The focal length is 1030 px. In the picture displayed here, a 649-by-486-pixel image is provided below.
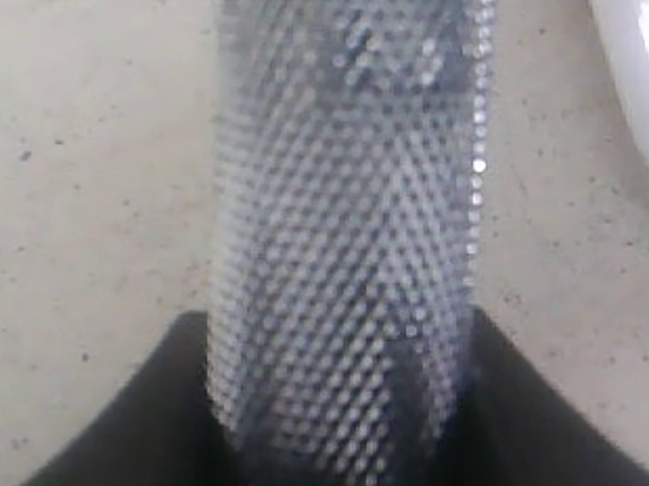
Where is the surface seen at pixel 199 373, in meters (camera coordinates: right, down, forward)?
(-0.013, 0.013, 0.105)

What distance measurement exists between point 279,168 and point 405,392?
2.4 cm

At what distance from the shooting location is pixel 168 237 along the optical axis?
0.176 m

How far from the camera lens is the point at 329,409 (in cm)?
9.5

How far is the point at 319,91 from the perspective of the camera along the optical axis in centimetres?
8.8

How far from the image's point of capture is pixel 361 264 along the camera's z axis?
0.092m

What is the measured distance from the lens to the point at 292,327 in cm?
9.4

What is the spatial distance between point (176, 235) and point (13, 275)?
0.028m

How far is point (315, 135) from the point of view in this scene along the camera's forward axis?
0.089 m

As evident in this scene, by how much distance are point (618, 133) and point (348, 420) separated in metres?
0.108

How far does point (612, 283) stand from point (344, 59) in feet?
0.357

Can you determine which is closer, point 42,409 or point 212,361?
point 212,361

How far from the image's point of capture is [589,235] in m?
0.181

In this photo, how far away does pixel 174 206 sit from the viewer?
17.7cm

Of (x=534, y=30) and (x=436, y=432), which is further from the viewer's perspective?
(x=534, y=30)

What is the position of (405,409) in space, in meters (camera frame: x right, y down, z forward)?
(0.007, 0.015, 0.096)

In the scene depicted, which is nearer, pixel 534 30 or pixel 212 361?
pixel 212 361

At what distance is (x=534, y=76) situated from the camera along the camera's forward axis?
183 millimetres

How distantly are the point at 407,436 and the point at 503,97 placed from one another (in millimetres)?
99

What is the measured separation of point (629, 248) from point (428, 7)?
0.108 metres

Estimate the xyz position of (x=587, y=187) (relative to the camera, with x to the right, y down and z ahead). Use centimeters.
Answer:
(4.7, -1.0, 18.2)
